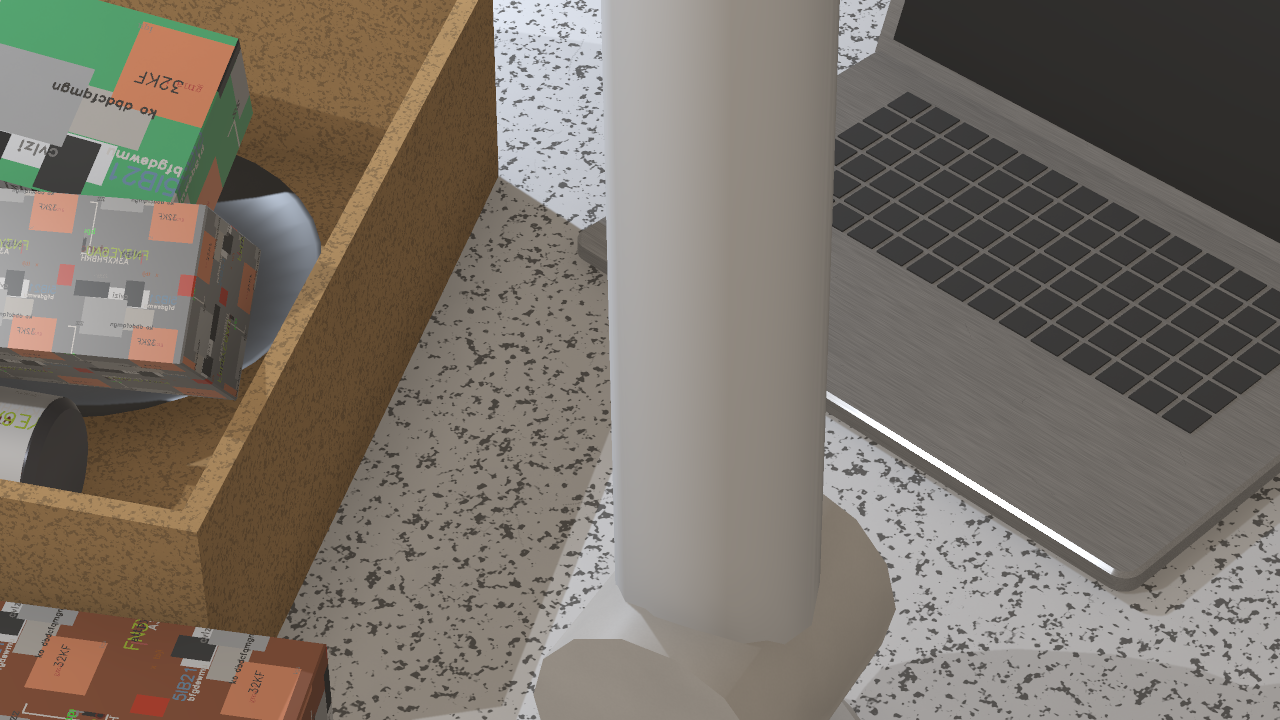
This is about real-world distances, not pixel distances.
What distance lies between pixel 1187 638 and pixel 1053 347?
18.0cm

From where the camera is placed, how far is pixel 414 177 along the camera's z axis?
138.4cm

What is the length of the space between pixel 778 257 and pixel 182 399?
48.6 centimetres

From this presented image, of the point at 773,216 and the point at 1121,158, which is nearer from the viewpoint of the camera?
the point at 773,216

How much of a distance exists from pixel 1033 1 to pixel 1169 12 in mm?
79

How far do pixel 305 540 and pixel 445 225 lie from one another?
208 millimetres

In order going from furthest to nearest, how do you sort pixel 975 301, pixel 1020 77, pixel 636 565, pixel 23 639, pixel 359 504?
pixel 1020 77 → pixel 975 301 → pixel 359 504 → pixel 23 639 → pixel 636 565

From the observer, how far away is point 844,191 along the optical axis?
1507mm

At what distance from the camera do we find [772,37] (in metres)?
0.93

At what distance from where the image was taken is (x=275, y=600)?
1279mm

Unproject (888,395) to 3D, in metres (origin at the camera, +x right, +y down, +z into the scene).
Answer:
(0.113, 0.016, 1.392)

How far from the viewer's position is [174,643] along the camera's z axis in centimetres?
118.6

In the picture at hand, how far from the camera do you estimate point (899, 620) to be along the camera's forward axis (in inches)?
51.12

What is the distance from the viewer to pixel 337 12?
148.6 centimetres

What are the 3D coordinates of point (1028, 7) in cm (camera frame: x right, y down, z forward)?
(19.5, -17.7, 153.7)

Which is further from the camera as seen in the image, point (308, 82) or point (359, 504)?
point (308, 82)

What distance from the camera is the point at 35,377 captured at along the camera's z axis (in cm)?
130.0
